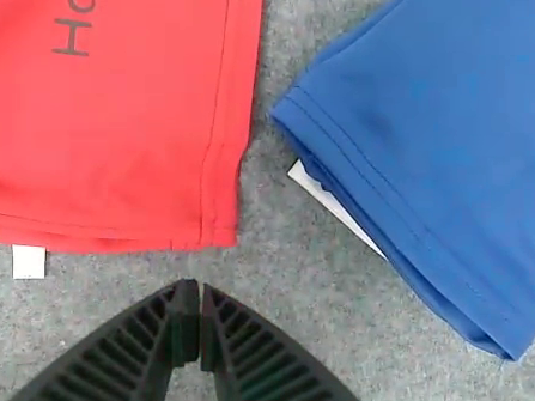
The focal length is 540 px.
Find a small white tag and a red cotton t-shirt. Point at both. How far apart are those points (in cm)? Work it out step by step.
Small white tag: pixel (29, 259), depth: about 25.1 cm
Red cotton t-shirt: pixel (48, 83), depth: about 25.0 cm
Offset across the image: about 8.2 cm
Depth offset = 25.1 - 25.0 = 0.1 cm
Total distance = sqrt(offset across the image^2 + depth offset^2) = sqrt(8.2^2 + 0.1^2) = 8.2 cm
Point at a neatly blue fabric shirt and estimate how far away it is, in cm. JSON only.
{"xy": [450, 119], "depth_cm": 23.9}
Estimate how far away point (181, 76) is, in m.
0.26
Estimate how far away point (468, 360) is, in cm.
27.9
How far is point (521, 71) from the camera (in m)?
0.24
